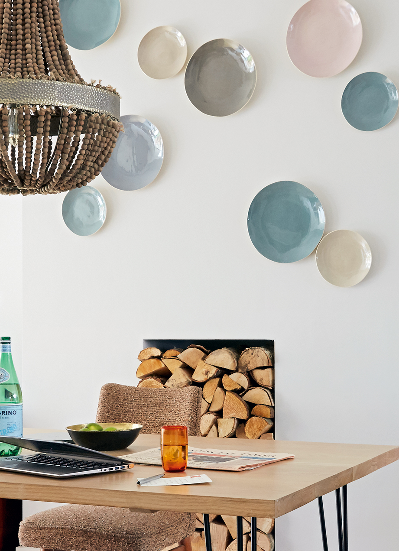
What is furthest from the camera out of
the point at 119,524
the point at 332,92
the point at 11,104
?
the point at 332,92

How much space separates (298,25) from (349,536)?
183cm

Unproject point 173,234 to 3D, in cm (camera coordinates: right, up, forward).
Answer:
(-10, 16, 376)

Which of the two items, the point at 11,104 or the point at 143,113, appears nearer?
the point at 11,104

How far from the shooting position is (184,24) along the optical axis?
12.4ft

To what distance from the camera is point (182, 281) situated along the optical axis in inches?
148

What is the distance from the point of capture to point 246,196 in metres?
3.65

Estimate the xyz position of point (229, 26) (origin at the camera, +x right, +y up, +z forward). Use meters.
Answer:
(0.11, 0.93, 3.70)

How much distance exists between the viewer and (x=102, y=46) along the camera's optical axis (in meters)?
3.89

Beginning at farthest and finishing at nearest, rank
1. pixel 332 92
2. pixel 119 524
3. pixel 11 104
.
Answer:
pixel 332 92 > pixel 119 524 > pixel 11 104

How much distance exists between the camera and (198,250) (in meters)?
3.72

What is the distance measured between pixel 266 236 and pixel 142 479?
175 centimetres

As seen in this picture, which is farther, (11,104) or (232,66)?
(232,66)

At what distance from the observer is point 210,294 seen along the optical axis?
3.70 m

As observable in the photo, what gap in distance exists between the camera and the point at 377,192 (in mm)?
3450

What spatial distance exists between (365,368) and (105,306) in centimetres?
107

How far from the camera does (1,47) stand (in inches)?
87.6

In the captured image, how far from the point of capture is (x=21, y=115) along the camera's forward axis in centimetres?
216

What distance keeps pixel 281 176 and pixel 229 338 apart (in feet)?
2.07

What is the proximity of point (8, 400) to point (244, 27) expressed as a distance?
185 cm

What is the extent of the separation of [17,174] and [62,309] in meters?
1.75

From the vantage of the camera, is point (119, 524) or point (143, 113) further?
point (143, 113)

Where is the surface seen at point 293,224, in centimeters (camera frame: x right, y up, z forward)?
(34, 18, 355)
